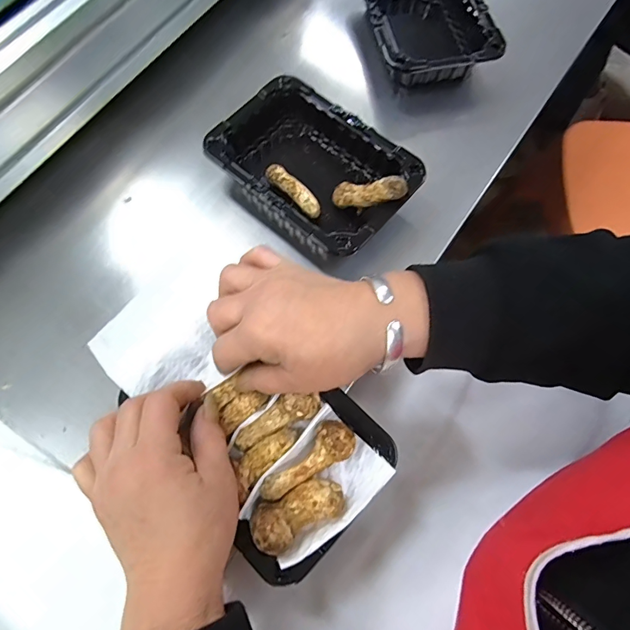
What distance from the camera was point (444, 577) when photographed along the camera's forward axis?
0.966 ft

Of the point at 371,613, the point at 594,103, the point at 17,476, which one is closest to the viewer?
the point at 371,613

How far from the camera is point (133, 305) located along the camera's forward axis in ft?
1.241

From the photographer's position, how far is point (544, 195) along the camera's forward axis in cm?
84.0

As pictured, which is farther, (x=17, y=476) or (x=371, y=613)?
(x=17, y=476)

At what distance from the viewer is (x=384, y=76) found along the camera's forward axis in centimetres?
44.9

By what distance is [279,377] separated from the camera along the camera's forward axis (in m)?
0.268

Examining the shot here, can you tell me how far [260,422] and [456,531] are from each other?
0.564 ft

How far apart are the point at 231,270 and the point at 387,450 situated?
0.560 ft

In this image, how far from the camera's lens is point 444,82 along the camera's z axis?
1.496 feet

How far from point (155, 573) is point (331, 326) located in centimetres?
16.8

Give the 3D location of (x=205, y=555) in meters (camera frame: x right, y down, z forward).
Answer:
(-0.062, 0.135, 0.231)

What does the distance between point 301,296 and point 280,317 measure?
1.9cm

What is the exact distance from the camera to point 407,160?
1.249ft

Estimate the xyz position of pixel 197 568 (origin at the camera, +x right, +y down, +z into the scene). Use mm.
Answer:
(-65, 140, 226)

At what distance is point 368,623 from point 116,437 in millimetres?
219

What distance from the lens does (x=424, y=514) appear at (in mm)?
336

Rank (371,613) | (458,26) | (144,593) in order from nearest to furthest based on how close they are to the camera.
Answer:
(144,593) → (371,613) → (458,26)

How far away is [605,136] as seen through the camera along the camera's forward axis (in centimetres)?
65.3

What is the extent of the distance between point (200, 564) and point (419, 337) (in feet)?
0.585

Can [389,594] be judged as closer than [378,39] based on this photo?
Yes

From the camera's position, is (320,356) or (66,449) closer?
(320,356)

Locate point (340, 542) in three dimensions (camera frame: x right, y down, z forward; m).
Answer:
(0.021, 0.192, 0.346)
